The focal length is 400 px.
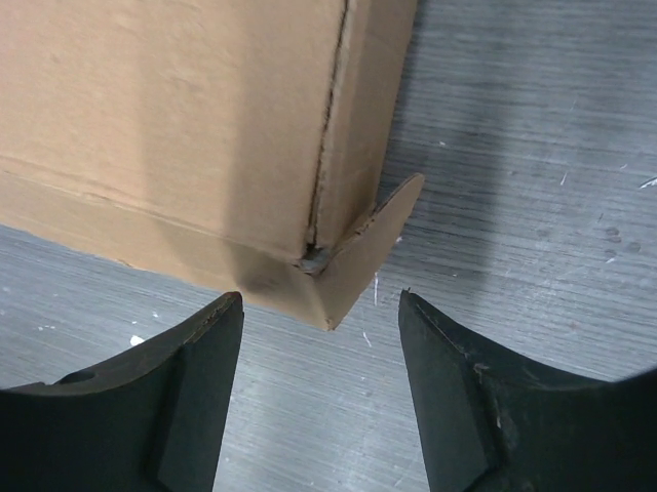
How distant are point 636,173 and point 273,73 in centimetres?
12.3

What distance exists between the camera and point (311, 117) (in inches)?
4.00

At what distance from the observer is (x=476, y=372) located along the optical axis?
0.076 meters

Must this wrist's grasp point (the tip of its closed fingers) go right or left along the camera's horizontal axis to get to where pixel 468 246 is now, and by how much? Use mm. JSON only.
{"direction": "right", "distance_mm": 60}

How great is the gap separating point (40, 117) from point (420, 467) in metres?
0.218

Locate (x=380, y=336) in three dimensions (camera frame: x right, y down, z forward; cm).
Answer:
(2.6, 3.9, 18.4)

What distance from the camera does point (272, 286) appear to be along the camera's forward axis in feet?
0.431

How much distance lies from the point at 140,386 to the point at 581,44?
15.5 cm

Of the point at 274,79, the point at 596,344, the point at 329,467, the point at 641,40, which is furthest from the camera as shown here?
the point at 329,467

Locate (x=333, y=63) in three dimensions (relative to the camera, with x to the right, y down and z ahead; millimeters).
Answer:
(2, -45, 97)

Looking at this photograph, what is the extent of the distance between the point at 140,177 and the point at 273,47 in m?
0.056

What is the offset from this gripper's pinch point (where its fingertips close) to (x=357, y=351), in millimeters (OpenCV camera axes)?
(19, 30, 42)

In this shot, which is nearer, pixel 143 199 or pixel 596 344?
pixel 143 199

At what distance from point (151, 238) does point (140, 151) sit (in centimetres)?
3.2

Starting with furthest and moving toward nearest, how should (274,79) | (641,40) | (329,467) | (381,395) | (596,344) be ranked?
1. (329,467)
2. (381,395)
3. (596,344)
4. (641,40)
5. (274,79)

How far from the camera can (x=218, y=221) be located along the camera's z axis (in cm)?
11.7

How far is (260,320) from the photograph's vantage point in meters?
0.204

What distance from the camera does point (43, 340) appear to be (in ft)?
0.887

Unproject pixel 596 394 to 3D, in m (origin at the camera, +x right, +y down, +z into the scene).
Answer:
(0.030, 0.015, 0.043)

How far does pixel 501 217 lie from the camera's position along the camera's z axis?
0.496ft

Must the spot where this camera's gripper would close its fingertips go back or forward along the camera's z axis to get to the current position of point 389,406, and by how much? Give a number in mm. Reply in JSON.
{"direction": "forward", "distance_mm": 45}

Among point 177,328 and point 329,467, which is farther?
point 329,467

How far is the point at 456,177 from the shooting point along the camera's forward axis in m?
0.152

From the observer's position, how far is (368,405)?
0.199 metres

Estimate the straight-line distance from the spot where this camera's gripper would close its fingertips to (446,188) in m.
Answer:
0.065

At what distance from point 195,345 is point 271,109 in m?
0.063

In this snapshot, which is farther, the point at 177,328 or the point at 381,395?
the point at 381,395
